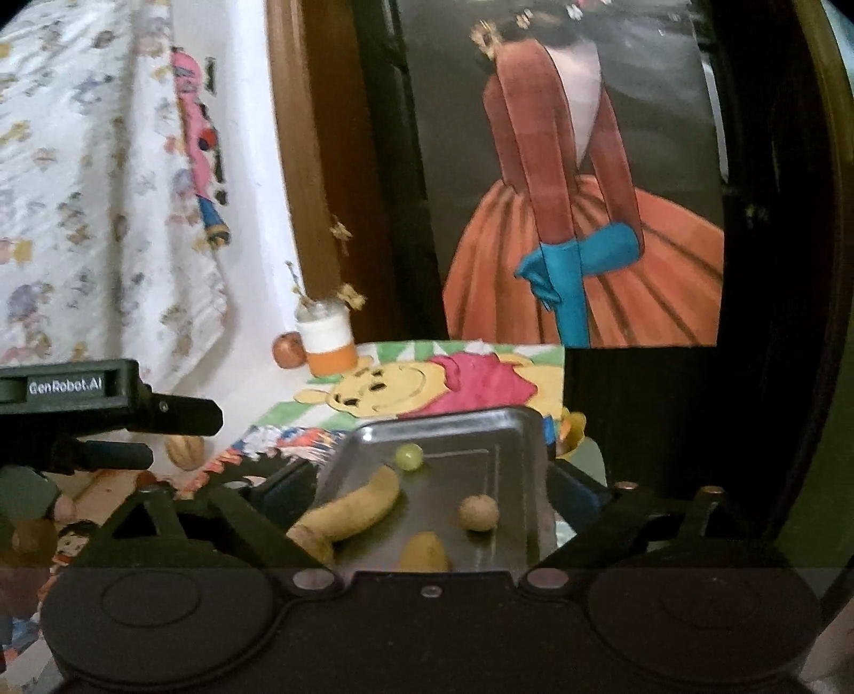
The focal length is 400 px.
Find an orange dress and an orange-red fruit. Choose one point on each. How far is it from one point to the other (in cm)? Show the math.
Orange dress: pixel (577, 214), depth ~ 68.4 cm
Orange-red fruit: pixel (289, 349), depth ~ 64.4 cm
Gap in the image plane ~ 57.8 cm
Depth gap = 68.4 - 64.4 = 4.0 cm
Distance = sqrt(gap in the image plane**2 + depth gap**2) = sqrt(57.8**2 + 4.0**2) = 57.9 cm
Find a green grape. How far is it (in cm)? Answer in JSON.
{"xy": [409, 455], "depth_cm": 35.2}
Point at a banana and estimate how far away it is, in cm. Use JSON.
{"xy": [358, 513], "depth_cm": 28.6}
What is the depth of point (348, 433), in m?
0.42
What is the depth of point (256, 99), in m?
0.55
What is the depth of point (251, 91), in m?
0.55
